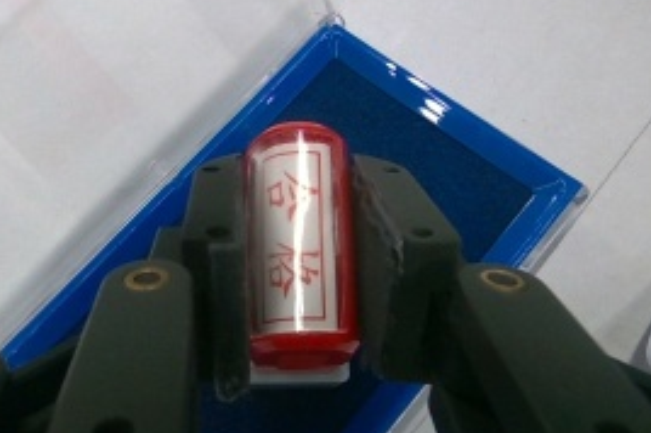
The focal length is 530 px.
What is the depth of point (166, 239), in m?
0.097
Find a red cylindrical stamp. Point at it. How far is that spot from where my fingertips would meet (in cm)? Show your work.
Where the fingertips would meet: pixel (283, 230), depth ≈ 10.8 cm
Red cylindrical stamp: pixel (299, 273), depth ≈ 9.8 cm
Ahead = object depth − fingertip depth = 9.8 − 10.8 = -1.0 cm
Right of the fingertips ≈ 0.3 cm
Down from the fingertips ≈ 0.8 cm
Straight-line distance = √(ahead² + right² + down²) = √((-1.0)² + 0.3² + 0.8²) = 1.3 cm
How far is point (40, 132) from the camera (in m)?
0.171
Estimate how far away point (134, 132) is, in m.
0.168
